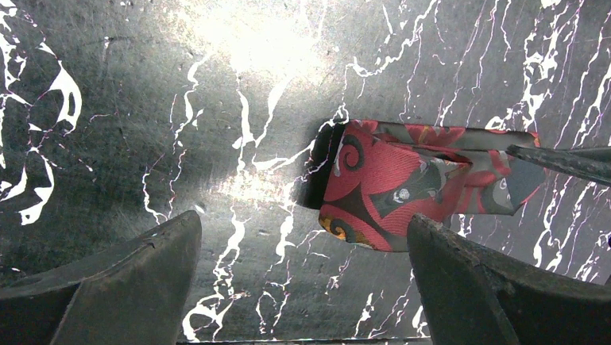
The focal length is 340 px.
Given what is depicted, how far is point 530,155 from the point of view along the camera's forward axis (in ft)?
0.569

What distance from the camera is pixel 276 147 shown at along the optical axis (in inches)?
8.37

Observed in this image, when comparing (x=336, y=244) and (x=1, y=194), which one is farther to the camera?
(x=336, y=244)

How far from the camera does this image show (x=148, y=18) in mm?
167

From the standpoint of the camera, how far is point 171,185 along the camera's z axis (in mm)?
193

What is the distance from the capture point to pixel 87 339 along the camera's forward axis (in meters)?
0.073

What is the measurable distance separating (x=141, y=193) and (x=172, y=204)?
18 mm

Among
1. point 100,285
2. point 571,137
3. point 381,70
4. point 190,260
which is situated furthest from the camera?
point 571,137

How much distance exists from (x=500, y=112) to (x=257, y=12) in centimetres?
21.8

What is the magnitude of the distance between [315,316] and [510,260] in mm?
197

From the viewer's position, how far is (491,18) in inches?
10.08

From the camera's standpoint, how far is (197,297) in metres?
0.217

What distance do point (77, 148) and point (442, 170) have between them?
7.48 inches

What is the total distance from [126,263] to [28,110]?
0.117 m

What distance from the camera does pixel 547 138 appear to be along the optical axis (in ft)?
1.062

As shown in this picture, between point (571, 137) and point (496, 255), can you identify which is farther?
point (571, 137)

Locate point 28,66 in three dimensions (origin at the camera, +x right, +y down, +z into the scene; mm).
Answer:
(-123, -47, 153)

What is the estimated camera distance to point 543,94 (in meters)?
0.304

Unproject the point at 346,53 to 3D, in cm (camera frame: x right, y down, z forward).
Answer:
(2.6, -7.4, 21.5)

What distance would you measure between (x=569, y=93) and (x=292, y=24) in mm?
283

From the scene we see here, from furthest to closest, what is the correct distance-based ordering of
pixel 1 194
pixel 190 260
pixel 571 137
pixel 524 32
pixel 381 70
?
pixel 571 137 > pixel 524 32 > pixel 381 70 > pixel 1 194 > pixel 190 260

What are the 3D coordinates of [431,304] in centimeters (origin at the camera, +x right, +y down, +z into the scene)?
(4.4, 4.7, 11.9)
